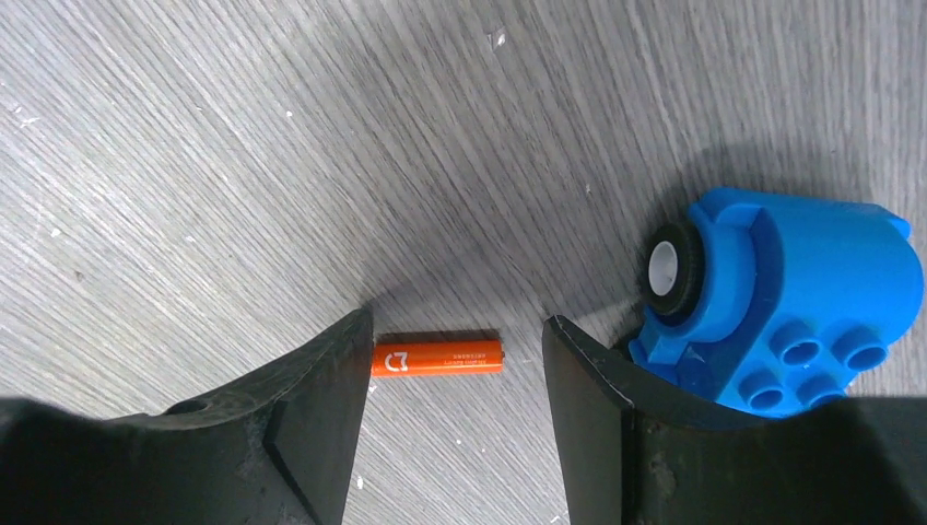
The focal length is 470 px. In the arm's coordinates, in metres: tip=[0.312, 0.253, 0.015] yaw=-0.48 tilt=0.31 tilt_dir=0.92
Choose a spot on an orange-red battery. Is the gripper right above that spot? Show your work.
Orange-red battery: at (474, 356)
Where the gripper would land: (456, 313)
Offset right in the image ≈ 0.005 m
Offset up in the image ≈ -0.014 m
Image right, in the arm's axes = (cos(yaw), sin(yaw)) = (cos(-0.48), sin(-0.48)) = (0.887, -0.462)
Image up, in the arm's axes = (-sin(yaw), cos(yaw)) = (0.462, 0.887)
Move = offset right × image right + offset up × image up = 0.005 × (0.887, -0.462) + (-0.014) × (0.462, 0.887) = (-0.002, -0.015) m
New position = tip + move = (0.312, 0.253) + (-0.002, -0.015) = (0.310, 0.238) m
Length of the move = √((-0.002)² + (-0.015)²) = 0.015 m
Lined up (within 0.02 m)? 0.015 < 0.02, so yes
